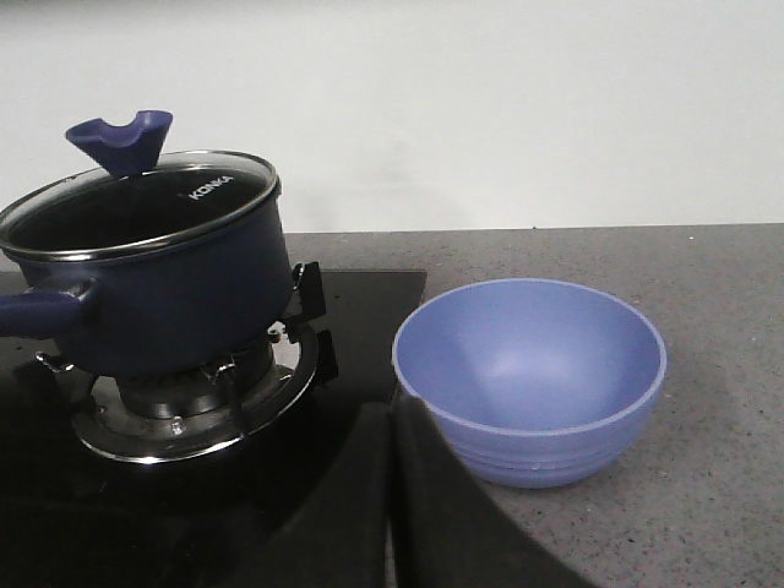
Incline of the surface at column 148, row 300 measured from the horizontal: 88°
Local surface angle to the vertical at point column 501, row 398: 75°
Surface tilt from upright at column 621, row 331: 12°
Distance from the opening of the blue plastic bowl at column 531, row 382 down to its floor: 6.6 centimetres
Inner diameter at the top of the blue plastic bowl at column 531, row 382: 14.4 centimetres
